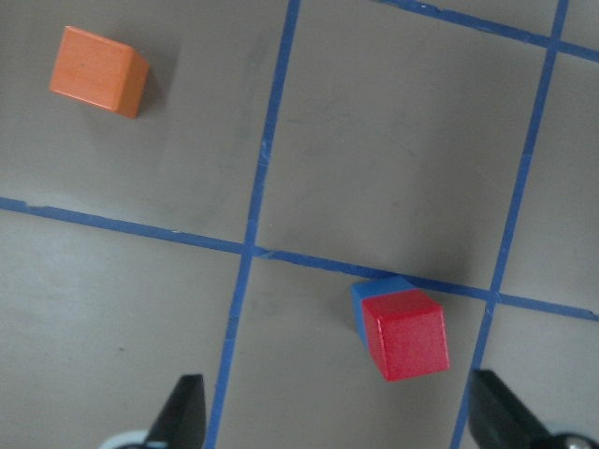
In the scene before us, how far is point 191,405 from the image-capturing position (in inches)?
5.08

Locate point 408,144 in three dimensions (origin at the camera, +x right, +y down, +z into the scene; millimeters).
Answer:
(94, -70, 392)

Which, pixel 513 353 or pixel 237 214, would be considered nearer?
pixel 237 214

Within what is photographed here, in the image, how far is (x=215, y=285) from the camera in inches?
15.36

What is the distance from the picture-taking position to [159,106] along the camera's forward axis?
1.206 ft

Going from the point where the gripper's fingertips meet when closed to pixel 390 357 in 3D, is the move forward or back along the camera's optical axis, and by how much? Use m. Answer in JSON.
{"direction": "forward", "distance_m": 0.157}

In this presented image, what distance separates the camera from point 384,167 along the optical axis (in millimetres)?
392

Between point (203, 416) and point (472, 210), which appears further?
point (472, 210)

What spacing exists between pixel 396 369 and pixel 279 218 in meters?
0.160

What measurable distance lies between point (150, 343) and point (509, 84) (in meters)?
0.403

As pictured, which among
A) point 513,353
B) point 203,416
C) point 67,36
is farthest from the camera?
point 513,353

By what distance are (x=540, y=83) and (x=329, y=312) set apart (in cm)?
28.7

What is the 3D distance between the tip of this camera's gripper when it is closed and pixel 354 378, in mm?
271

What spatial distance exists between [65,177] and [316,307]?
24.7cm

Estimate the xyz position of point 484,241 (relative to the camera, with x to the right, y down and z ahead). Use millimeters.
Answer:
(169, 19, 409)

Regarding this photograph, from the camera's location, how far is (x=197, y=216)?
1.252ft

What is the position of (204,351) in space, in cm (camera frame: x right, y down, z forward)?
(-9.2, 11.9, 39.6)

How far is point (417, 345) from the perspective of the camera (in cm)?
31.7

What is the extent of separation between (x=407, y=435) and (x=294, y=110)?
330 millimetres

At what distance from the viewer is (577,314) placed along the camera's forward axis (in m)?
0.426

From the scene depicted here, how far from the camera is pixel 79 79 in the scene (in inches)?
12.33

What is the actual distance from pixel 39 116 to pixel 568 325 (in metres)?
0.523

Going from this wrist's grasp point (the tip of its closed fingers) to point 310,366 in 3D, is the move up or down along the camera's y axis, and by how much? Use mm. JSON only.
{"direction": "down", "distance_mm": 76}

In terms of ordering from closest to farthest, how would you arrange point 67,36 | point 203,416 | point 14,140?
point 203,416 < point 67,36 < point 14,140

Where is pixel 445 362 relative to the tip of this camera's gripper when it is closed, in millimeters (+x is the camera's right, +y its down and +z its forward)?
(93, 44, 160)

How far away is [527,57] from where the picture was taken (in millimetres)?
392
